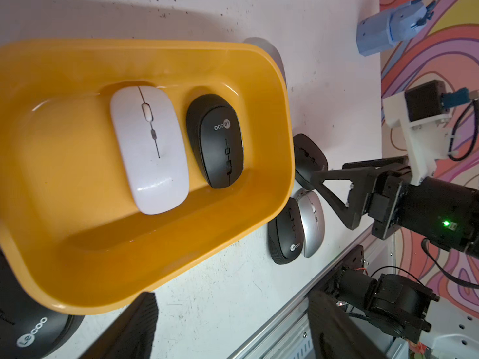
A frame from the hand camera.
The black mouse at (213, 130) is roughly 2.2 inches across.
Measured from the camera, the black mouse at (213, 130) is 8.8 inches away.
